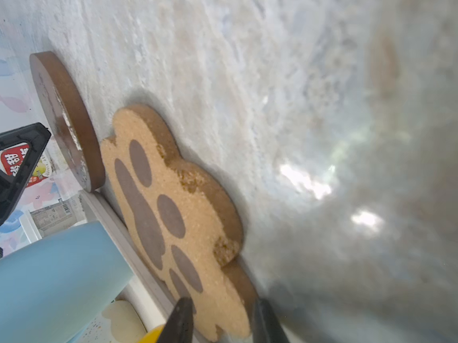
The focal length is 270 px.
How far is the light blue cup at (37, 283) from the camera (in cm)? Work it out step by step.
Physical size: about 7.7 cm
Opposite edges: (16, 251), (73, 338)
Size in the image = sqrt((73 - 16)^2 + (338 - 251)^2) = 104 px
Distance = focal length * physical size / size in the image = 270 * 7.7 / 104 = 20.0 cm
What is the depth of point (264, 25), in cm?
5.6
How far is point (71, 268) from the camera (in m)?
0.209
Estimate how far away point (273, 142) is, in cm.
6.6
